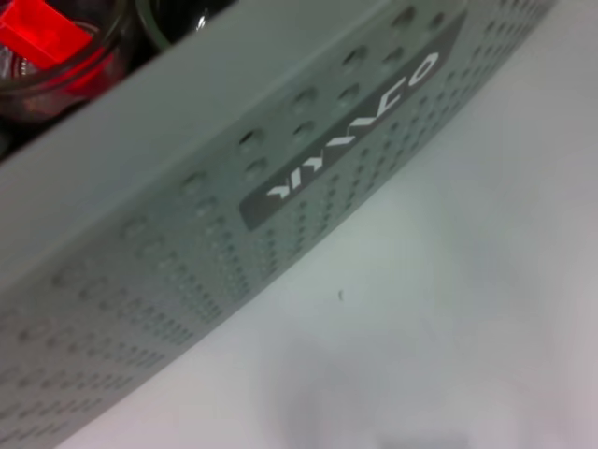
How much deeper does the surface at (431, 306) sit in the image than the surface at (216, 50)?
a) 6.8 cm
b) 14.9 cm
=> b
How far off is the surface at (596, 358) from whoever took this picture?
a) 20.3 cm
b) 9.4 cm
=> a
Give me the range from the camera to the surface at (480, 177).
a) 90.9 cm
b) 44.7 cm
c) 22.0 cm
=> c
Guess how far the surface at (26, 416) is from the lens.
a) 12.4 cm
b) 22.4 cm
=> a
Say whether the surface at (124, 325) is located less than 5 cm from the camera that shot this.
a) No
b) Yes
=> a
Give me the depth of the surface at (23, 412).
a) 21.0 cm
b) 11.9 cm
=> b
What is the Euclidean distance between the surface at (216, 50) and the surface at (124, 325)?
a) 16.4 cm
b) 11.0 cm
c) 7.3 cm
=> c
